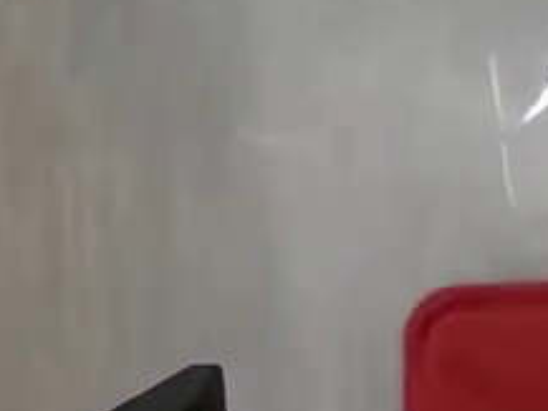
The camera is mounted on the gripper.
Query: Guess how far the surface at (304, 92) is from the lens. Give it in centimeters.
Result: about 23.1 cm
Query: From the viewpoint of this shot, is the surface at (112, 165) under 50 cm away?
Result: yes
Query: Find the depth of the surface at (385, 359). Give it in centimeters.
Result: about 21.7 cm
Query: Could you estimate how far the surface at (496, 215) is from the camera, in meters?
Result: about 0.212 m
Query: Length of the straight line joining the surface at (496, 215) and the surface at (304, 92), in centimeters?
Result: about 6.3 cm
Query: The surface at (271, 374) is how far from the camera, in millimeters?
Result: about 226 mm
